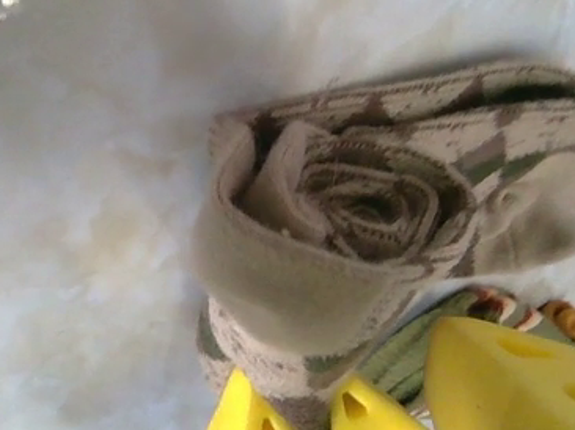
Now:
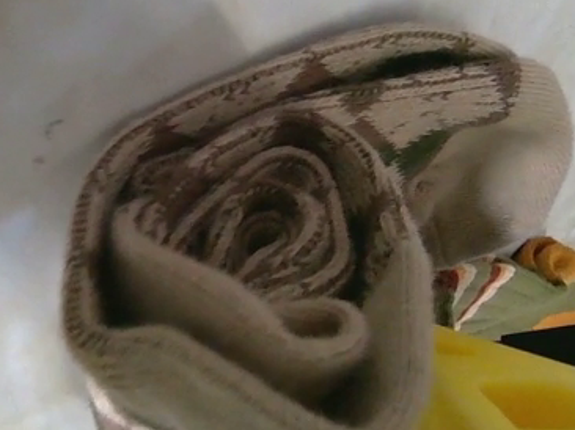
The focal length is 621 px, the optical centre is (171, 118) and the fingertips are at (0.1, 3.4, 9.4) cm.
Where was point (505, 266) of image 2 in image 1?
[534, 312]
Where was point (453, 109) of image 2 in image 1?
[563, 132]
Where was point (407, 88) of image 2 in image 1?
[538, 111]
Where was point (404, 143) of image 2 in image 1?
[512, 157]
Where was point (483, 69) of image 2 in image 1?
out of view
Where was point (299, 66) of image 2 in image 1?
[469, 80]
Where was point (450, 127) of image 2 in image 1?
[552, 149]
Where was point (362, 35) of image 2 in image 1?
[509, 63]
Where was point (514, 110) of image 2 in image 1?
out of view
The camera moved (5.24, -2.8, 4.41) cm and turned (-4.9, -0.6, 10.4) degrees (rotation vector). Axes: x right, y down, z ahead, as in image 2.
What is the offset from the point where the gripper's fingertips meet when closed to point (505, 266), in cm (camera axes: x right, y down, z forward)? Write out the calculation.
Match in image 1: (534, 312)
Lens distortion: small
Without the rotation = (534, 312) rotated by (4.9, 0.6, -10.4) degrees = (560, 189)
Parallax in y = 189 − 266 = -77 px
Pixels from centre = 189 − 118 = 71 px
Depth = (focal length × move down − pixels from centre × move ahead) ÷ parallax = (621 × (-2.8) − 71 × 4.41) ÷ (-77) = (-1738.8 − 313.11) ÷ (-77) = -2051.91 ÷ (-77) = 26.6 cm
Right of the camera = (x − centre x) × depth ÷ focal length = (505 − 171) × 26.6 ÷ 621 = 14.3 cm
Down from the camera = (y − centre y) × depth ÷ focal length = (266 − 118) × 26.6 ÷ 621 = 6.3 cm
Offset = (right, down, depth) − fingertips = (14.3, 6.3, 26.6) − (0.1, 3.4, 9.4) = (14.2, 2.9, 17.2) cm
If I closed now, would that point be between the fingertips? no
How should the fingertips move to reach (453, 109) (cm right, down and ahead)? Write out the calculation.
Match in image 1: (563, 132)
Lens distortion: small
Without the rotation = (563, 132) rotated by (4.9, 0.6, -10.4) degrees = (566, 6)
Parallax in x = 566 − 453 = 113 px
Pixels from centre = 566 − 171 = 395 px
Depth = (focal length × move right − pixels from centre × move ahead) ÷ parallax = (621 × 5.24 − 395 × 4.41) ÷ 113 = (3254.04 − 1741.95) ÷ 113 = 1512.09 ÷ 113 = 13.4 cm
Right of the camera = (x − centre x) × depth ÷ focal length = (453 − 171) × 13.4 ÷ 621 = 6.1 cm
Down from the camera = (y − centre y) × depth ÷ focal length = (109 − 118) × 13.4 ÷ 621 = -0.2 cm
Offset = (right, down, depth) − fingertips = (6.1, -0.2, 13.4) − (0.1, 3.4, 9.4) = (6.0, -3.6, 4.0) cm
If I closed now, would that point be between the fingertips? no
